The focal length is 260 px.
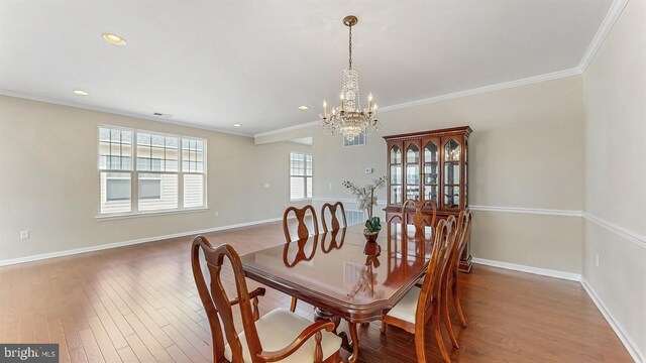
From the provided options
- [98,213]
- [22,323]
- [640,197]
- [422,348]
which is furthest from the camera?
[98,213]

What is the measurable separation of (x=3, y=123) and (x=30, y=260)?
2.16 m

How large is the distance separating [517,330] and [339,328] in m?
1.51

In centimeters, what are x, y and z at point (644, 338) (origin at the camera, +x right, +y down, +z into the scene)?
(217, 106, 174)

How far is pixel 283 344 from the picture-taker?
4.34 feet

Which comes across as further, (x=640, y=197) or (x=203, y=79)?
(x=203, y=79)

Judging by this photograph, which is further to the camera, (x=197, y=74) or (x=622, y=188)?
(x=197, y=74)

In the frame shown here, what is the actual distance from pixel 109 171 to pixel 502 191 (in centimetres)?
676

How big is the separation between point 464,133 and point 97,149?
20.5ft

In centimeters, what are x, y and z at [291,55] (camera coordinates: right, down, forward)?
(-35, -137, 280)

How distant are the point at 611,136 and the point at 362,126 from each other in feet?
7.29

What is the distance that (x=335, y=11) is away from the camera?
2.08 metres

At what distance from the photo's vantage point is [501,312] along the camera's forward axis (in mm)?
2486

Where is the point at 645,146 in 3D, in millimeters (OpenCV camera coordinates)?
(2150, -232, 1718)

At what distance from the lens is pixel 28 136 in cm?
409

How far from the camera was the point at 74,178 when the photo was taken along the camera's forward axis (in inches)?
178

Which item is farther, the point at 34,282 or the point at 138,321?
the point at 34,282

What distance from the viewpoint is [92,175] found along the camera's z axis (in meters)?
4.70

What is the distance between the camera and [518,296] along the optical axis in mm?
2797

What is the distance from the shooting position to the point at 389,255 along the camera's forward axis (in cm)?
194

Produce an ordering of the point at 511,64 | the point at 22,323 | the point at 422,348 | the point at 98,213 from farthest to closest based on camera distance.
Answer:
the point at 98,213, the point at 511,64, the point at 22,323, the point at 422,348

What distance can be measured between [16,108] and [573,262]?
822 cm

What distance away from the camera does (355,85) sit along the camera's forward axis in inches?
99.6
